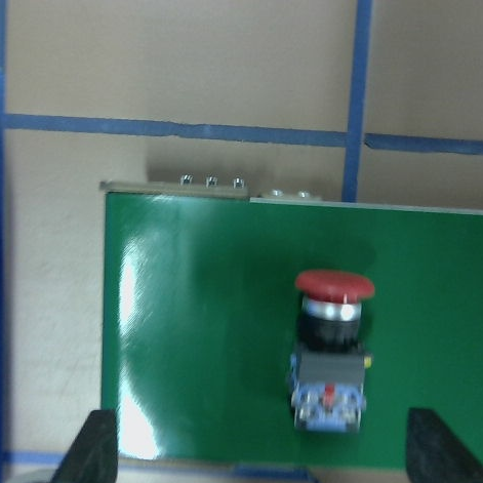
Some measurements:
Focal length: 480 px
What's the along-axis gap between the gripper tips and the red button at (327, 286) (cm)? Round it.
9 cm
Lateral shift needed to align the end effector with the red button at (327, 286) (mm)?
Right: 37 mm
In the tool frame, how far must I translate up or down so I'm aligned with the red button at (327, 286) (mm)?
Up: 28 mm
